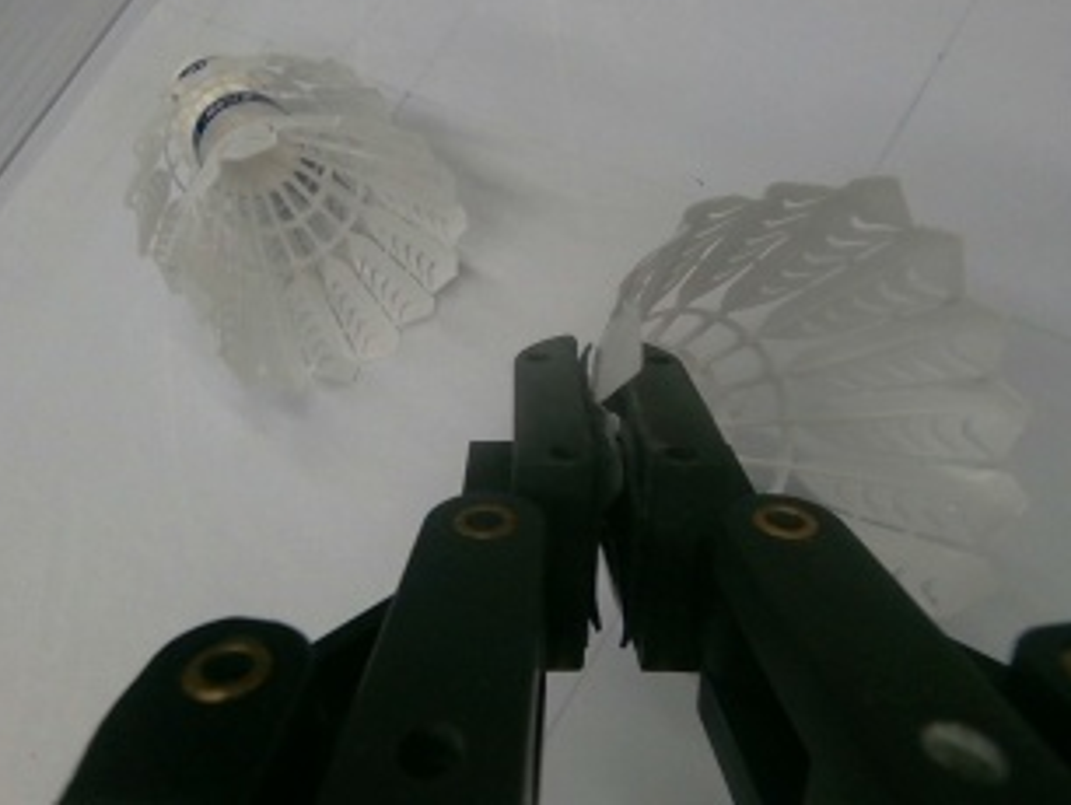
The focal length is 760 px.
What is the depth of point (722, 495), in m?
0.079
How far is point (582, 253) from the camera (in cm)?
17.6
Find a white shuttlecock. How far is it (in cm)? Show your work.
Pixel: (292, 197)
Edge pixels: (172, 86), (398, 330)
Apparent size = √((398 − 172)² + (330 − 86)²) = 333 px
Physical size ≈ 8.7 cm
Depth = focal length × physical size ÷ apparent size = 760 × 8.7 ÷ 333 = 19.9 cm
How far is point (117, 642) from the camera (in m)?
0.180
